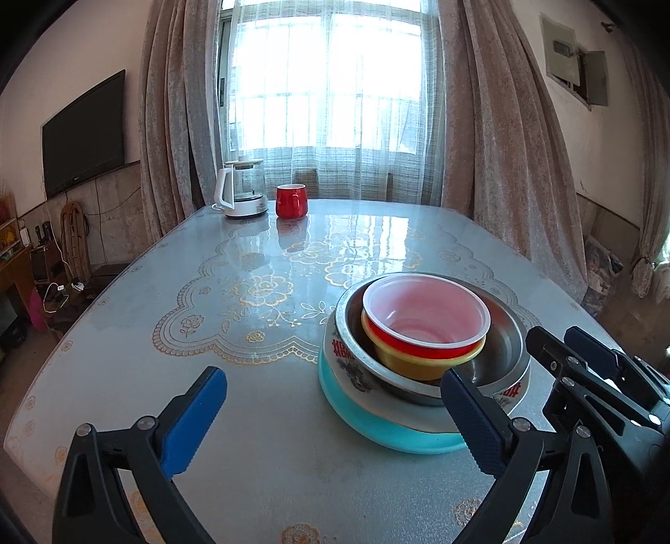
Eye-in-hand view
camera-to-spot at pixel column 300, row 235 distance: 57.5 centimeters
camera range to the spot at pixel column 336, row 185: 112.3 centimeters
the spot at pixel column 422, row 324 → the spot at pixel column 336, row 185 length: 101.4 centimeters
